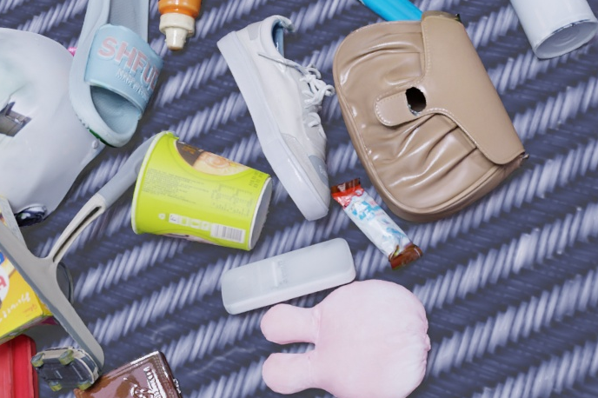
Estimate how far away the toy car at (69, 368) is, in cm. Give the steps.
Edges: (35, 370), (98, 365)
Actual span across the line of sight ~ 6.5 cm
Apparent span = sqrt((98 - 35)**2 + (370 - 365)**2) = 63 px
Focal length ~ 800 px
Depth = focal length * actual span / apparent span = 800 * 6.5 / 63 = 82.5 cm
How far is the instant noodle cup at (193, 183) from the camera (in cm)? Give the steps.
Edges: (137, 175), (264, 221)
Actual span across the line of sight ~ 14.0 cm
Apparent span = sqrt((264 - 137)**2 + (221 - 175)**2) = 135 px
Depth = focal length * actual span / apparent span = 800 * 14.0 / 135 = 83.0 cm
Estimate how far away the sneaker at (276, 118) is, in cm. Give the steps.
Edges: (244, 27), (326, 215)
Actual span across the line of sight ~ 21.2 cm
Apparent span = sqrt((326 - 244)**2 + (215 - 27)**2) = 205 px
Depth = focal length * actual span / apparent span = 800 * 21.2 / 205 = 82.7 cm
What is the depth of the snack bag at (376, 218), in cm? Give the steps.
Edges: (341, 183), (409, 263)
Actual span across the line of sight ~ 10.5 cm
Apparent span = sqrt((409 - 341)**2 + (263 - 183)**2) = 105 px
Depth = focal length * actual span / apparent span = 800 * 10.5 / 105 = 80.0 cm
